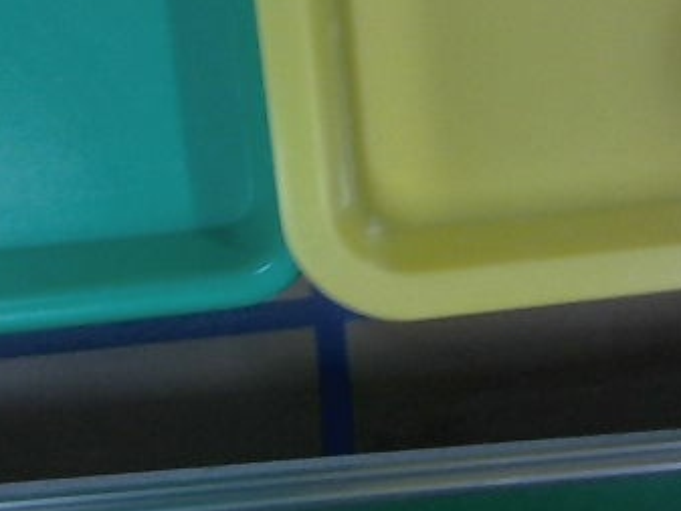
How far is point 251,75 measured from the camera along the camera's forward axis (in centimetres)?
28.2

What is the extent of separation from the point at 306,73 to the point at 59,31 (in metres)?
0.078

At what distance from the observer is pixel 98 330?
29.8 cm

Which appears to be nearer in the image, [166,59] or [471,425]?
[166,59]

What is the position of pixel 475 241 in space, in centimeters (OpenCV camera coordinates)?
(4.2, -0.4, 28.9)

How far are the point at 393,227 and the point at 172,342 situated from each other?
7.9cm

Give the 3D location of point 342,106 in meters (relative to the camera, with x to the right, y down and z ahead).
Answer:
(0.001, -0.045, 0.282)

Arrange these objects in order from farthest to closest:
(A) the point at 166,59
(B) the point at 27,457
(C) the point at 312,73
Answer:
(B) the point at 27,457, (A) the point at 166,59, (C) the point at 312,73

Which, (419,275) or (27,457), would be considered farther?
(27,457)

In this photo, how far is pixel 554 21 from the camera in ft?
0.951

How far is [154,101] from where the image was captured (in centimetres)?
28.3

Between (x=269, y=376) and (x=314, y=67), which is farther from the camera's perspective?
(x=269, y=376)

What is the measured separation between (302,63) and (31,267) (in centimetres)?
10.2

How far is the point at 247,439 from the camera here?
1.019 ft

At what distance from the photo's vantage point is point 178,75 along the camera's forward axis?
28.2 centimetres

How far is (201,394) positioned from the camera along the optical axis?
1.004ft

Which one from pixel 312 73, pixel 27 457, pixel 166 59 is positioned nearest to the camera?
pixel 312 73

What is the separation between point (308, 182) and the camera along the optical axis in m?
0.265

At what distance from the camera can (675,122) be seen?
302 millimetres

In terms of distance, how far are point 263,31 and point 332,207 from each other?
5.3cm

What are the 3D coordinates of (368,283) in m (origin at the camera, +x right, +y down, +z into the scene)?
(0.008, 0.008, 0.272)

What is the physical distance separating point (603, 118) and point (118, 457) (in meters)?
0.190

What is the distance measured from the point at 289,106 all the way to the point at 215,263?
0.174 ft
